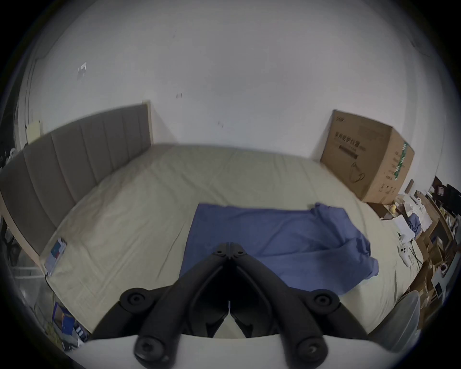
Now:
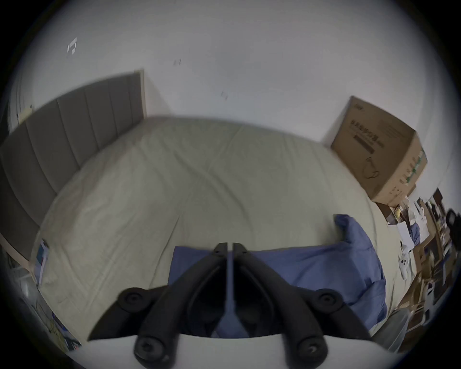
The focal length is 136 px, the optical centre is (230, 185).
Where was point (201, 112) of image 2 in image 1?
[201, 140]
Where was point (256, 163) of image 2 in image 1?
[248, 179]
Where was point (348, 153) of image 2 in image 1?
[336, 163]
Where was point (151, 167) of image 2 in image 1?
[162, 184]
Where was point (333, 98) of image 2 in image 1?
[316, 115]
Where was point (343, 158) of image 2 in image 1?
[332, 169]
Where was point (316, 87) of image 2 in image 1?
[299, 108]
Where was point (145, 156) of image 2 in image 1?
[156, 176]
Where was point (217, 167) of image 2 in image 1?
[216, 183]
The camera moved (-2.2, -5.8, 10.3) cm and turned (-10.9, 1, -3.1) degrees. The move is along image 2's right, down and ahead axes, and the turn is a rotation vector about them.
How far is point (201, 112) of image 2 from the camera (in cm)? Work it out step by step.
Match in image 1: (201, 140)
Lens distortion: too large to triangulate
Depth by eye ≈ 84.9 cm
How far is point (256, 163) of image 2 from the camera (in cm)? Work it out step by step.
Match in image 1: (248, 179)
Lens distortion: small
With the camera's turn undone = (248, 179) rotated by (10.9, -1, 3.1) degrees = (247, 154)
Parallax in x = 247 - 256 = -9 px, too small to triangulate
Depth by eye ≈ 51.7 cm
